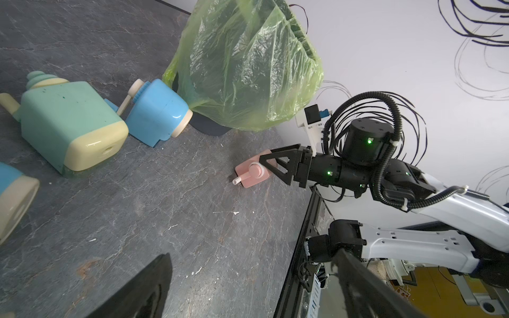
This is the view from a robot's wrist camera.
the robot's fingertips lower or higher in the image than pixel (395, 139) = Lower.
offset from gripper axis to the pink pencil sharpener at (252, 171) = 1 millimeter left; 106 millimeters down.
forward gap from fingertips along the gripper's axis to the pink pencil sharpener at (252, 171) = 272 millimeters.
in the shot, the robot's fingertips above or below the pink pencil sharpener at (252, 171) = Below.
